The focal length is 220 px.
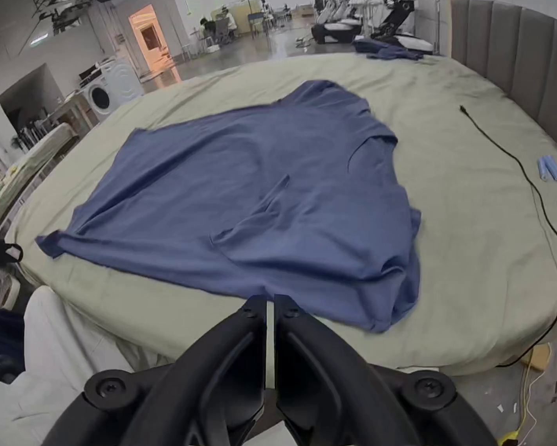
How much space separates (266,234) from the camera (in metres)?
0.256

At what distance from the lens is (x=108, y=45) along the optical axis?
4108 mm

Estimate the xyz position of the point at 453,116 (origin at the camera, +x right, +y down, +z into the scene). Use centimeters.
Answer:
(39.5, -22.7, 36.2)

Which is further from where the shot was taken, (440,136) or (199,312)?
(440,136)

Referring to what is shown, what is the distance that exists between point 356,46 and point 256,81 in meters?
0.560

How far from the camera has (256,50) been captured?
11.753 ft

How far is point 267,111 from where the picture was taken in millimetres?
458

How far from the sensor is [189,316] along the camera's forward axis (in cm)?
21.8

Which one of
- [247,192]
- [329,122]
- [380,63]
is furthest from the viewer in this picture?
[380,63]

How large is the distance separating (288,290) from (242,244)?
0.252 feet

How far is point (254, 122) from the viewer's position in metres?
0.432

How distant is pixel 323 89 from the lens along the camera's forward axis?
460 mm

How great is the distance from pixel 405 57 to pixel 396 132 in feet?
2.318

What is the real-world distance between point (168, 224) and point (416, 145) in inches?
16.56

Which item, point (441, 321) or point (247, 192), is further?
point (247, 192)

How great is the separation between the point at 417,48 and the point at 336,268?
8.654 ft

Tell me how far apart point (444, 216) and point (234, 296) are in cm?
27.1

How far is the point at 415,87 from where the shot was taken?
18.48 inches

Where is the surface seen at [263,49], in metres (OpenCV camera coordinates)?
(-0.263, -3.432, 3.551)

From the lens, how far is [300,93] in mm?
463

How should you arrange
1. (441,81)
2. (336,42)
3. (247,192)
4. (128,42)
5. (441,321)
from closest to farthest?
1. (441,321)
2. (247,192)
3. (441,81)
4. (336,42)
5. (128,42)

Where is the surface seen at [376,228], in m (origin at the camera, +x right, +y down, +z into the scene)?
(0.107, 0.007, 0.229)

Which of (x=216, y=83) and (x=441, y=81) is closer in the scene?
(x=441, y=81)
